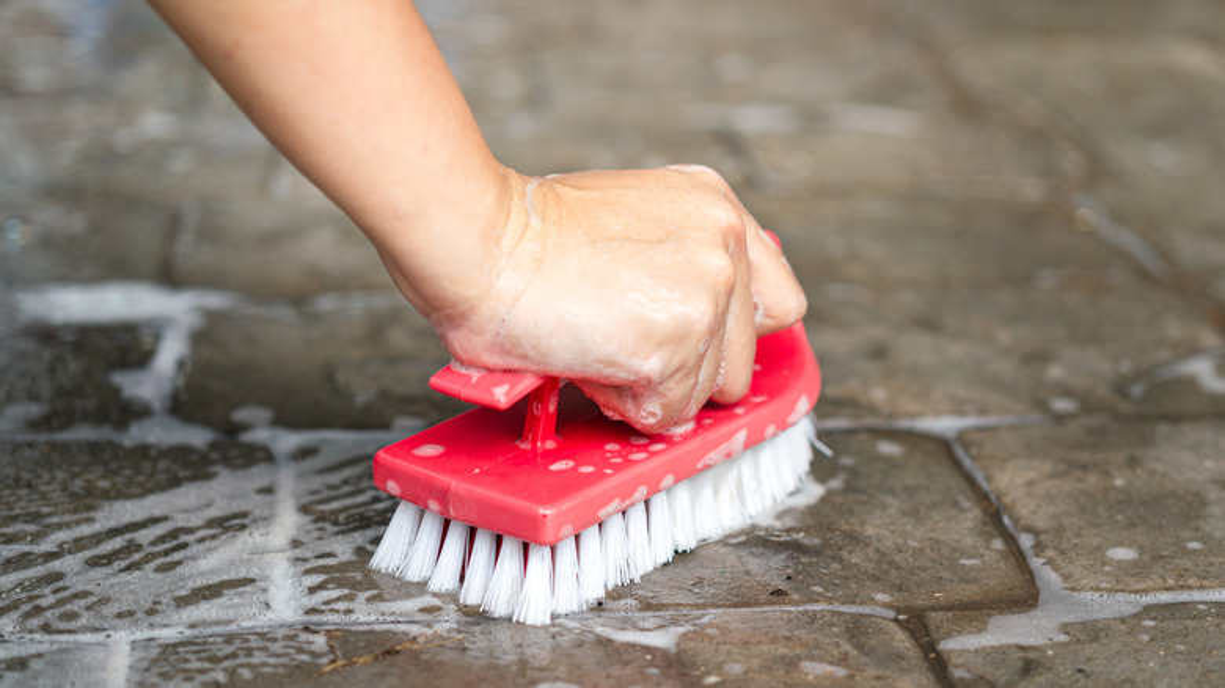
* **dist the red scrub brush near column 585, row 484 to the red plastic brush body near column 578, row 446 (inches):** 1
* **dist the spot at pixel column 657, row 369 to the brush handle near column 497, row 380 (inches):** 2
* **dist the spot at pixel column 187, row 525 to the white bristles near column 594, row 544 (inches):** 5
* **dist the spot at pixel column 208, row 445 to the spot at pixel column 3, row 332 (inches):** 5
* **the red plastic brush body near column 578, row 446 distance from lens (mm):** 541
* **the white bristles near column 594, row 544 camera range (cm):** 53
